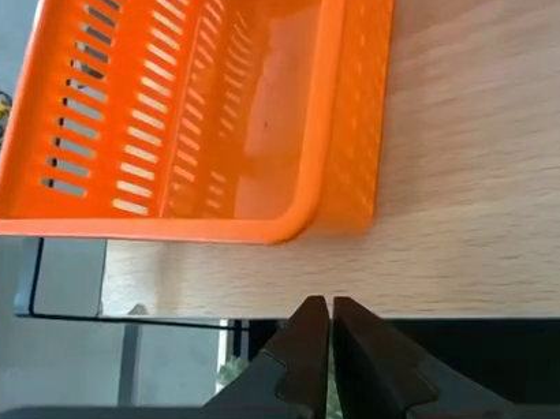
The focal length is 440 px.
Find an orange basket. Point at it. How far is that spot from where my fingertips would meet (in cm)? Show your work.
Where the fingertips would meet: pixel (330, 314), depth ≈ 11.0 cm
Orange basket: pixel (196, 126), depth ≈ 17.7 cm
Forward = object depth - fingertip depth = 17.7 - 11.0 = 6.7 cm
Right of the fingertips ≈ -4.8 cm
Down from the fingertips ≈ -6.4 cm
Distance = √(forward² + right² + down²) = √(6.7² + (-4.8)² + (-6.4)²) = 10.4 cm
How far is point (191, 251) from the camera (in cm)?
17.0
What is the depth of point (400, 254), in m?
0.126
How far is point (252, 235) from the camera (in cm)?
9.3
